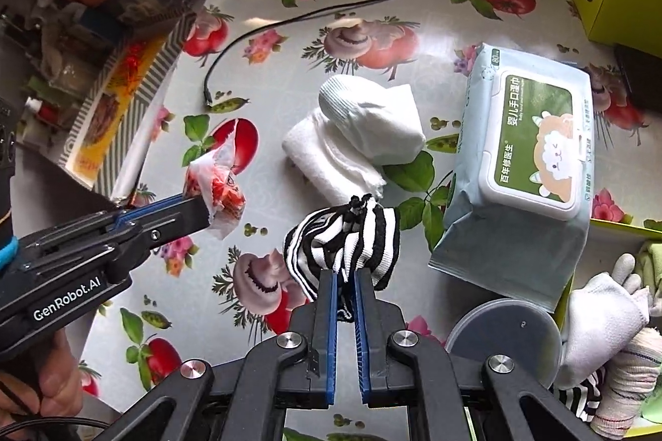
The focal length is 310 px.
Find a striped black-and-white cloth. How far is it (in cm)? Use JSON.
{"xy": [345, 238], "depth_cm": 13.3}
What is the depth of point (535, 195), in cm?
14.4
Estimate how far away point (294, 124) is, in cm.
28.6
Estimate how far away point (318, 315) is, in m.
0.090
